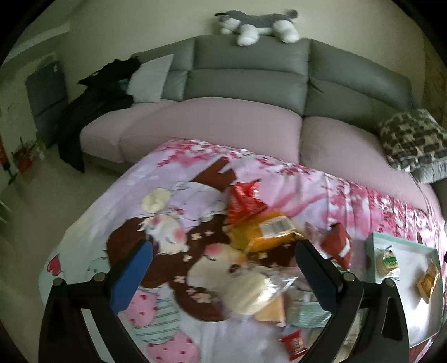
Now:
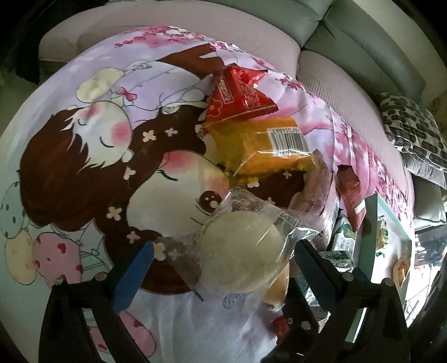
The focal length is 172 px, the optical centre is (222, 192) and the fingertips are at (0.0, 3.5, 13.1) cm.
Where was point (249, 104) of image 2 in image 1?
[250, 209]
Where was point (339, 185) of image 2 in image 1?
[323, 242]
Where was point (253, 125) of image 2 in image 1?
[252, 223]
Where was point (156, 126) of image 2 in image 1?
[200, 230]
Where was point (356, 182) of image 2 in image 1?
[336, 235]
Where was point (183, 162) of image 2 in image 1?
[217, 250]
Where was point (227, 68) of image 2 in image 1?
[234, 187]
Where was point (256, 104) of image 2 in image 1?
[255, 207]
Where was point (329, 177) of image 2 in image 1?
[314, 239]
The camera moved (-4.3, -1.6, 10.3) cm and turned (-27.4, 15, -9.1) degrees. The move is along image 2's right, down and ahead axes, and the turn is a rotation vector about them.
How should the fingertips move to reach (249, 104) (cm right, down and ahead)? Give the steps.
Same point in image 1: (250, 209)
Lens distortion: significant, but it mostly cancels in the depth
Corrected for the turn = (250, 209) rotated by (27.4, -15, 9.1) degrees = (208, 124)
Parallax in x = 208 - 249 = -41 px
Pixels from centre = 208 - 222 = -14 px
Depth = (focal length · move right - pixels from centre · move ahead) / parallax = (172 · (-4.3) - (-14) · 10.3) / (-41) = (-739.6 - (-144.2)) / (-41) = -595.4 / (-41) = 14.5 cm
Right of the camera ≈ 2.5 cm
Down from the camera ≈ -8.2 cm
From the fingertips = (right, down, depth) - fingertips = (2.5, -8.2, 14.5) - (0.0, 3.5, 13.1) = (2.5, -11.7, 1.4) cm
If I closed now, would that point be between the fingertips? no
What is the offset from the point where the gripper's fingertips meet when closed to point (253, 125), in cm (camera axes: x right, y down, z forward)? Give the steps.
Same point in image 1: (252, 223)
Lens distortion: small
Corrected for the turn = (252, 223) rotated by (27.4, -15, 9.1) degrees = (208, 140)
Parallax in x = 208 - 253 = -45 px
Pixels from centre = 208 - 222 = -14 px
Depth = (focal length · move right - pixels from centre · move ahead) / parallax = (172 · (-4.3) - (-14) · 10.3) / (-45) = (-739.6 - (-144.2)) / (-45) = -595.4 / (-45) = 13.2 cm
Right of the camera ≈ 2.5 cm
Down from the camera ≈ -5.5 cm
From the fingertips = (right, down, depth) - fingertips = (2.5, -5.5, 13.2) - (0.0, 3.5, 13.1) = (2.5, -9.0, 0.1) cm
If I closed now, would that point be between the fingertips? no
